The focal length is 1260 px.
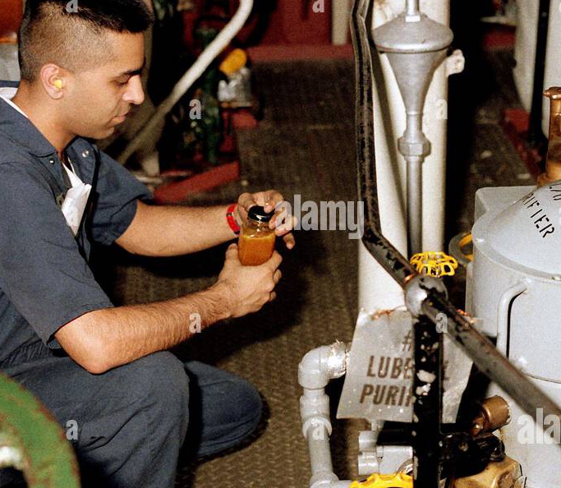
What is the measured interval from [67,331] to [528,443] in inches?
34.2

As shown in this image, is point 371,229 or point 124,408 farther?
point 124,408

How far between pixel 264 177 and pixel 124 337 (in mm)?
2473

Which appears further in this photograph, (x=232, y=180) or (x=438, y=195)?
(x=232, y=180)

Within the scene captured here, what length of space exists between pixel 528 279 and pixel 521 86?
329 centimetres

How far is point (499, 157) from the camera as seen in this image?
490 centimetres

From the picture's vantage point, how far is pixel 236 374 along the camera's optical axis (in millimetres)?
3536

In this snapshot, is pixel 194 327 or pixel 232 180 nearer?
pixel 194 327

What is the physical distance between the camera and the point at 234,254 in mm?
2598

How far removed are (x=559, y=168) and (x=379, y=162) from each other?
78 cm

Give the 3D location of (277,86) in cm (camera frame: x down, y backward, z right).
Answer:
(-71, -569, -1)

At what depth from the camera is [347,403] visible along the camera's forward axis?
2.03 m

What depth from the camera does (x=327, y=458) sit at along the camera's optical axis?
2395mm

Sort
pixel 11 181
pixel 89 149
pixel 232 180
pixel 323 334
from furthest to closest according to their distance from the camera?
1. pixel 232 180
2. pixel 323 334
3. pixel 89 149
4. pixel 11 181

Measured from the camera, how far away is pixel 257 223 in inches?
101

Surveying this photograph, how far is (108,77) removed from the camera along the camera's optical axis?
2.55 metres

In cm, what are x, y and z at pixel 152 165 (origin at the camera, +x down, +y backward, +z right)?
(-30, -483, -49)

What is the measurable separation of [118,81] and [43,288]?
0.47 m

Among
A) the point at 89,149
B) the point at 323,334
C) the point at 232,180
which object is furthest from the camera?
the point at 232,180

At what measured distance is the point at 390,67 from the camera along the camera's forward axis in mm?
2945

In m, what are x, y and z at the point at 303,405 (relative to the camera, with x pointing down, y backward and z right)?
(0.33, -2.55, 0.05)

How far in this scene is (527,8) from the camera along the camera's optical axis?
16.4 ft

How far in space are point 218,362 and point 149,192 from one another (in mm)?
745
